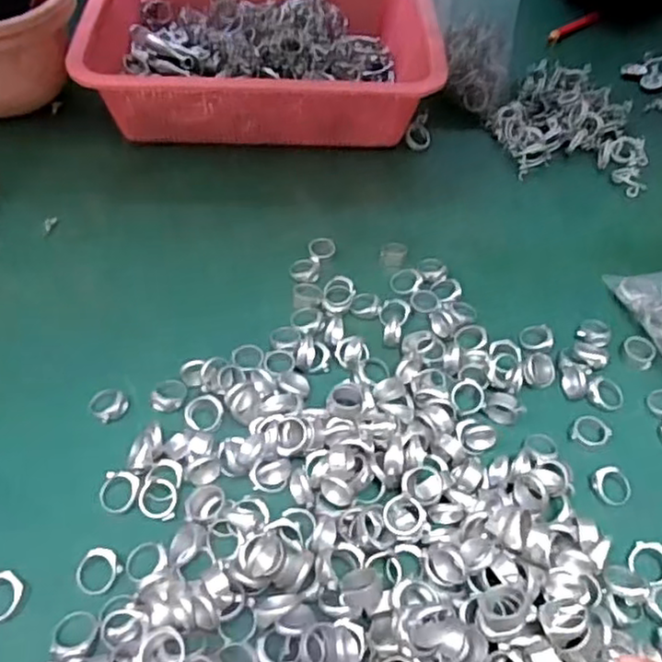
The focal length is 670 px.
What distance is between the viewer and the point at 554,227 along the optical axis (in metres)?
0.54

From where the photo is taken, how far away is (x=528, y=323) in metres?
0.47

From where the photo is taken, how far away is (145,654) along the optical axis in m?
0.32

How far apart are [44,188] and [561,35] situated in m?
0.56

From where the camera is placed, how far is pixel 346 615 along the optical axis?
335 millimetres

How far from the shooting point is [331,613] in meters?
0.34

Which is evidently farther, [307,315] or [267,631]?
[307,315]

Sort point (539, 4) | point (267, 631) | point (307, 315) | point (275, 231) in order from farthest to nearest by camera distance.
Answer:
point (539, 4), point (275, 231), point (307, 315), point (267, 631)

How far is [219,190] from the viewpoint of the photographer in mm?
553

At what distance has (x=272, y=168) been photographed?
57.1 cm

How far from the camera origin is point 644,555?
37.1 centimetres

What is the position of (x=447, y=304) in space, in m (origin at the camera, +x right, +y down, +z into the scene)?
(0.082, -0.019, 0.476)

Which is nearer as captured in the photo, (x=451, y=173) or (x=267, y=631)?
(x=267, y=631)

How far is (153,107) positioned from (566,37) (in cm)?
46.6

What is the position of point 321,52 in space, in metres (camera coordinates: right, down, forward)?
(-0.008, -0.247, 0.590)

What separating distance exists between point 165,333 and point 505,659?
0.925 feet

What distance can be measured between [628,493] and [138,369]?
0.31 m

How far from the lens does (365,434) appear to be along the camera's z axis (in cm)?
39.0

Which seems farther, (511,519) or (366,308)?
(366,308)

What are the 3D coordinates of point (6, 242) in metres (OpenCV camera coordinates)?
(-0.240, -0.066, 0.499)

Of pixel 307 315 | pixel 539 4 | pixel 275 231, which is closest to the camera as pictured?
pixel 307 315

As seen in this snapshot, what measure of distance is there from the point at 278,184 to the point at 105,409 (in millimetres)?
241

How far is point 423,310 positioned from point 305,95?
0.733 ft
